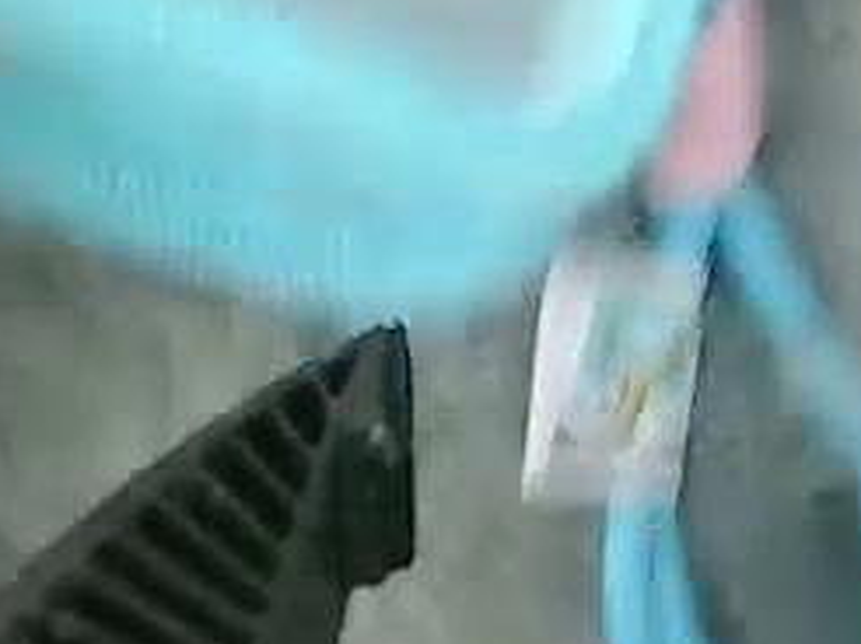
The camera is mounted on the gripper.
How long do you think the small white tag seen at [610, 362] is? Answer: 3.6 cm
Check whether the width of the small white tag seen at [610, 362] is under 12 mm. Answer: No
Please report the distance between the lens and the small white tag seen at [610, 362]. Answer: 21.6 cm
